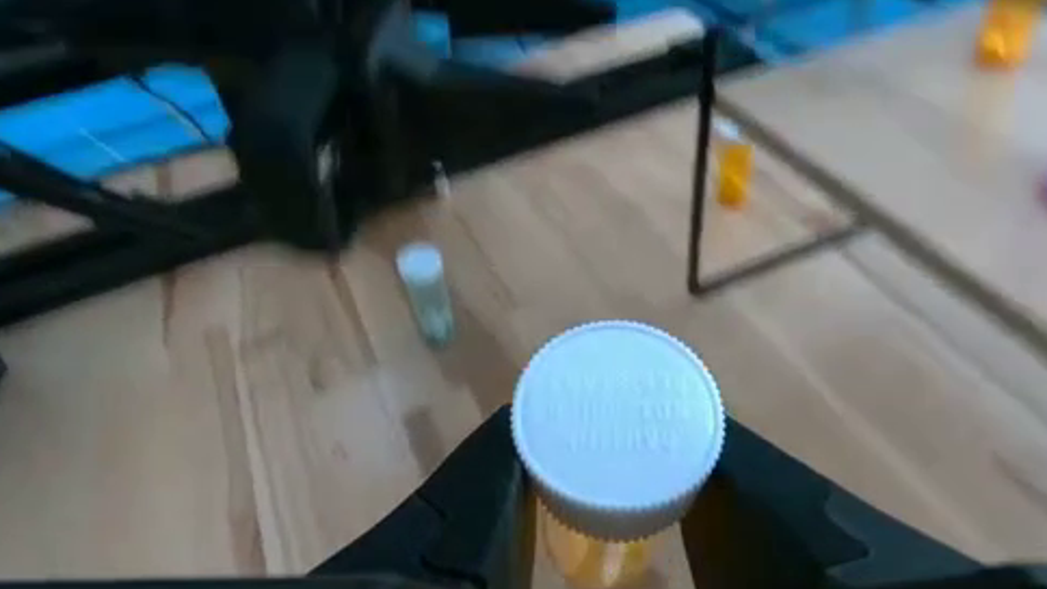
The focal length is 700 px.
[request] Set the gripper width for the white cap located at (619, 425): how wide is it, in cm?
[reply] Approximately 2.6 centimetres
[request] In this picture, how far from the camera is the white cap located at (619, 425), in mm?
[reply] Approximately 86 millimetres
